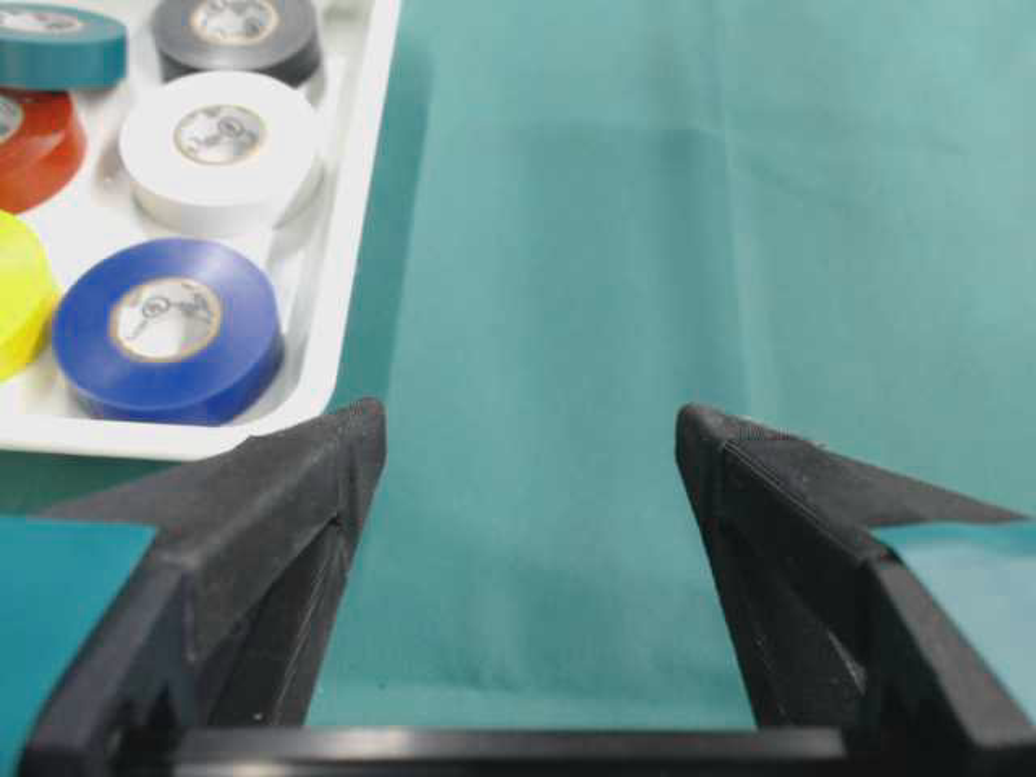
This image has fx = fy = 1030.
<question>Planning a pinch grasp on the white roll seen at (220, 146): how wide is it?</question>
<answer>Probably around 7.4 centimetres.</answer>
